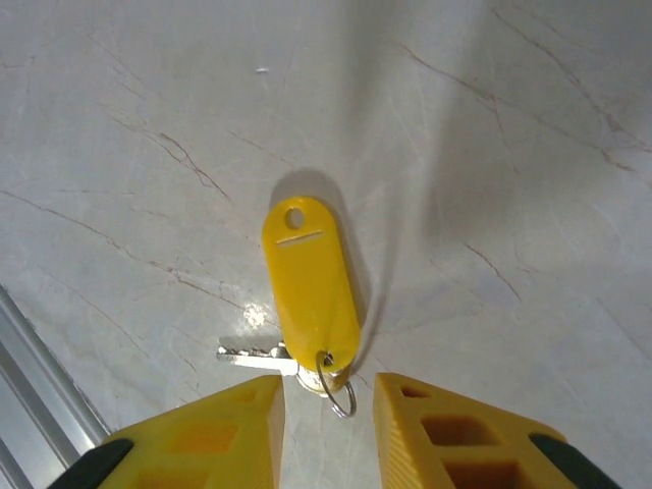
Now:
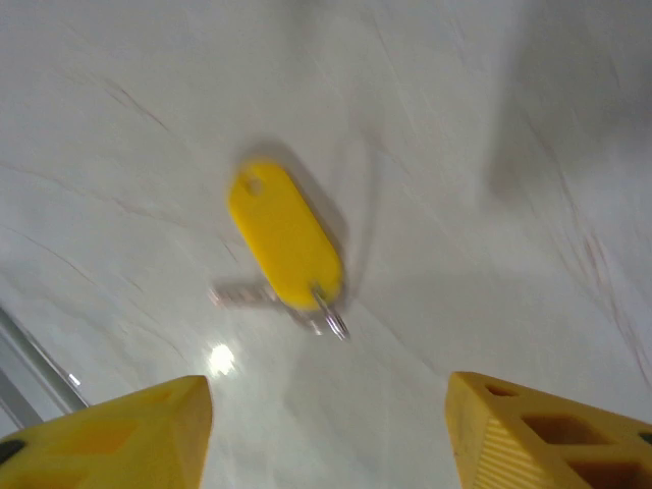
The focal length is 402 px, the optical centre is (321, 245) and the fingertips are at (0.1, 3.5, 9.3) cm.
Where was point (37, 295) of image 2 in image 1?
[89, 355]
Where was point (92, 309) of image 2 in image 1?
[145, 381]
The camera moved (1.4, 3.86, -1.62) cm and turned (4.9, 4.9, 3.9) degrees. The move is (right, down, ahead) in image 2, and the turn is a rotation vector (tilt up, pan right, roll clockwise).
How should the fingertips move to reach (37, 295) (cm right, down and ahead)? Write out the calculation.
In image 1: (89, 355)
Lens distortion: small
Without the rotation = (89, 355) rotated by (-4.9, -4.9, -3.9) degrees = (43, 419)
Disparity in y = 419 − 295 = 124 px
Pixels from centre = 419 − 245 = 174 px
Depth = (focal length × move down − pixels from centre × move ahead) / disparity = (402 × 3.86 − 174 × (-1.62)) / 124 = (1551.72 − (-281.88)) / 124 = 1833.6 / 124 = 14.8 cm
Right of the camera ≈ -10.6 cm
Down from the camera ≈ 1.9 cm
Offset = (right, down, depth) − fingertips = (-10.6, 1.9, 14.8) − (0.1, 3.5, 9.3) = (-10.7, -1.6, 5.5) cm
Would closing now pinch that exact spot? no
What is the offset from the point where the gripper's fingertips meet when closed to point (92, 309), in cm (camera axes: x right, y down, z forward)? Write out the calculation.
In image 1: (145, 381)
Lens distortion: small
Without the rotation = (145, 381) rotated by (-4.9, -4.9, -3.9) degrees = (107, 441)
Disparity in y = 441 − 309 = 132 px
Pixels from centre = 441 − 245 = 196 px
Depth = (focal length × move down − pixels from centre × move ahead) / disparity = (402 × 3.86 − 196 × (-1.62)) / 132 = (1551.72 − (-317.52)) / 132 = 1869.24 / 132 = 14.2 cm
Right of the camera = (x − centre x) × depth / focal length = (92 − 321) × 14.2 / 402 = -8.1 cm
Down from the camera = (y − centre y) × depth / focal length = (309 − 245) × 14.2 / 402 = 2.3 cm
Offset = (right, down, depth) − fingertips = (-8.1, 2.3, 14.2) − (0.1, 3.5, 9.3) = (-8.2, -1.2, 4.9) cm
Would closing now pinch that exact spot? no
